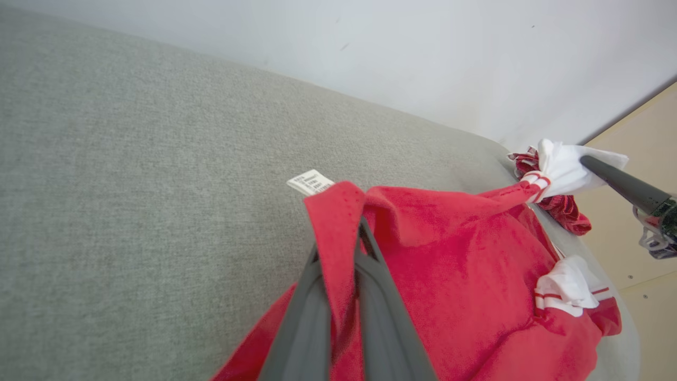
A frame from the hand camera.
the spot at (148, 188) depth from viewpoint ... 13.5 cm
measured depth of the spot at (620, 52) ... 66.2 cm
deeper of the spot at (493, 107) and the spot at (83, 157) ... the spot at (493, 107)
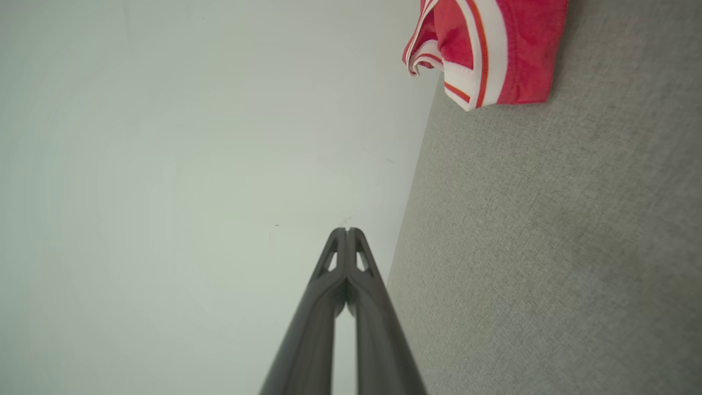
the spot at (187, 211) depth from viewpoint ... 54.0 cm
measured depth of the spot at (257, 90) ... 47.4 cm
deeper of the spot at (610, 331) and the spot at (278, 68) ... the spot at (278, 68)
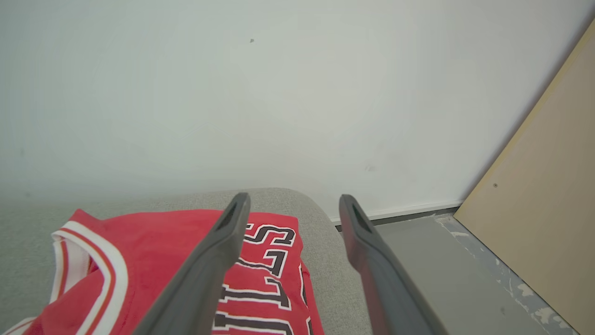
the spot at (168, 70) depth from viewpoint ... 34.5 cm
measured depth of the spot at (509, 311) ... 65.8 cm
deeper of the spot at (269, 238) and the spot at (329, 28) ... the spot at (329, 28)
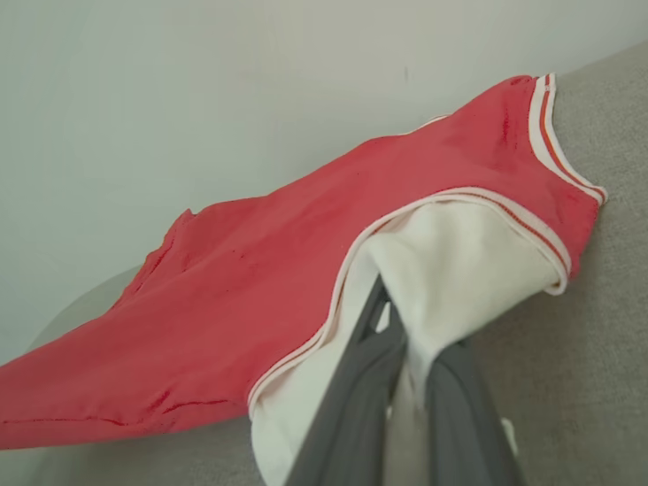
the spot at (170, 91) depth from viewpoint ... 57.6 cm
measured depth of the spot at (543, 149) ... 22.7 cm
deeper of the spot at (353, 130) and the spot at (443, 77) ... the spot at (353, 130)
